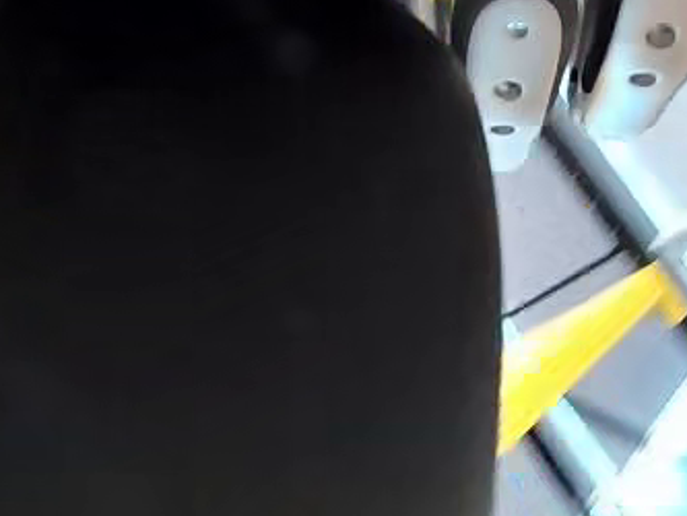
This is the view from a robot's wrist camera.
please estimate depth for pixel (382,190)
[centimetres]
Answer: 7.3 centimeters
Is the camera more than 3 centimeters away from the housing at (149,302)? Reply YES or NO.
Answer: YES
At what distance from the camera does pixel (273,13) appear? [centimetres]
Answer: 7.4 centimeters
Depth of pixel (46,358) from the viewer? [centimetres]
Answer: 6.3 centimeters
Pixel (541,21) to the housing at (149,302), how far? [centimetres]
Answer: 6.4 centimeters
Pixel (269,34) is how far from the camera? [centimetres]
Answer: 7.3 centimeters
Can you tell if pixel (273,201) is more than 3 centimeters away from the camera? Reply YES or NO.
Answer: YES
